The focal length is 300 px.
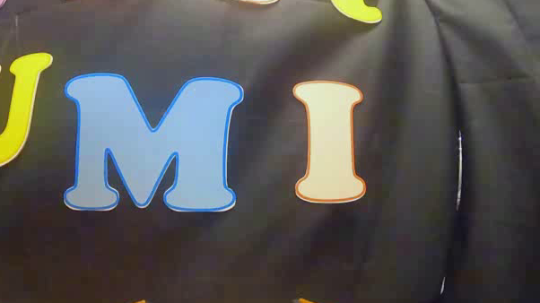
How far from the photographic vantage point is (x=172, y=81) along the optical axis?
0.583 metres

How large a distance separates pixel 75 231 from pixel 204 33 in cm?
58.6

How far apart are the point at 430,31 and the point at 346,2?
1.035 feet

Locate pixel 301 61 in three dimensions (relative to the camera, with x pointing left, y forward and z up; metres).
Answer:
(-0.082, 0.667, 0.248)

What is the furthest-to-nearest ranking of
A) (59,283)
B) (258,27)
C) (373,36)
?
(373,36), (258,27), (59,283)

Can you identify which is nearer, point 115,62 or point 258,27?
point 115,62

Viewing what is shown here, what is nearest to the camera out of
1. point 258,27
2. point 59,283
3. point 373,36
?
point 59,283

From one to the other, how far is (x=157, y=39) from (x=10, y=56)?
0.406 metres

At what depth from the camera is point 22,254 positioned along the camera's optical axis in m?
0.435

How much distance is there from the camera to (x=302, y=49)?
26.42 inches

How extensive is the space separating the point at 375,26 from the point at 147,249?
89.9cm

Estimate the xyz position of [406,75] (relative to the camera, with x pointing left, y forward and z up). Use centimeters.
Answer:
(-39.1, 72.8, 24.9)

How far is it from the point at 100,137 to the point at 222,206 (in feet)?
1.011

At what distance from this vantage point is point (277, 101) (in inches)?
25.24

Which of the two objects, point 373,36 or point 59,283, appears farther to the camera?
point 373,36

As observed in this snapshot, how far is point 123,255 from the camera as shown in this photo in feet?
1.690

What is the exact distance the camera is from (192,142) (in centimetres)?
58.0

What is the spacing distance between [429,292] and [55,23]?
131.5cm

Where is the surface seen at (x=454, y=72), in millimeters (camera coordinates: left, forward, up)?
(-585, 739, 296)

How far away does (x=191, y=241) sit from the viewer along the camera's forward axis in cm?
56.1

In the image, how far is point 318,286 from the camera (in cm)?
62.3

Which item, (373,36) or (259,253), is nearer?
(259,253)

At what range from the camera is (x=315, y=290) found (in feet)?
2.033
